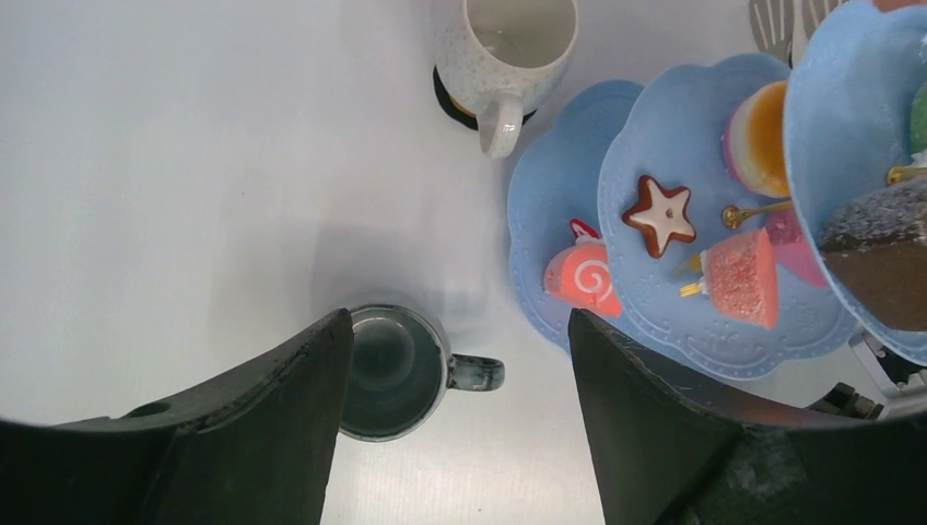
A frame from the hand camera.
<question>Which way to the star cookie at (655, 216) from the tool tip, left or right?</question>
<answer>right</answer>
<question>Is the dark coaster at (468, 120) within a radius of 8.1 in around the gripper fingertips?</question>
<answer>No</answer>
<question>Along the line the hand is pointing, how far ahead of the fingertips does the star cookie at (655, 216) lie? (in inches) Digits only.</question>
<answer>4.6</answer>
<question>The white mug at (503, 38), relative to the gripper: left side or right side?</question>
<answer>right</answer>
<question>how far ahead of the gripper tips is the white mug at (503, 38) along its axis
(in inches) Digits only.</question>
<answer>11.3</answer>
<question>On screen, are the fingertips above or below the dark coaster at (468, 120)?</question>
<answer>Below</answer>
